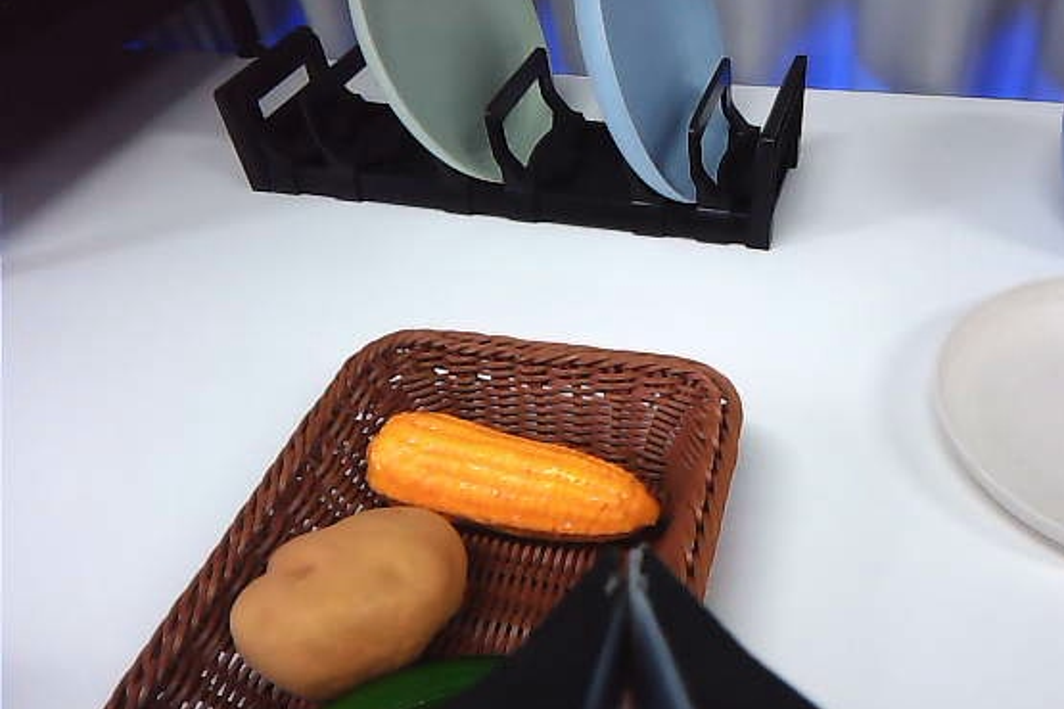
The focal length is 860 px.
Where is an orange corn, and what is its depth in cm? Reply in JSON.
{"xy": [507, 480], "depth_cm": 37.3}
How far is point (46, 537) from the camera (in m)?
0.440
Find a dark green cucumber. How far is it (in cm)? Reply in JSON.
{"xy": [393, 698], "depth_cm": 31.8}
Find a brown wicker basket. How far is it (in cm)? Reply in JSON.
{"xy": [556, 382], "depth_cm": 42.0}
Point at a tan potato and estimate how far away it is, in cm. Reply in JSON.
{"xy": [347, 596], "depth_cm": 31.5}
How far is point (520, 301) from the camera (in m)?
0.554
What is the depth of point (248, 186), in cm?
67.7
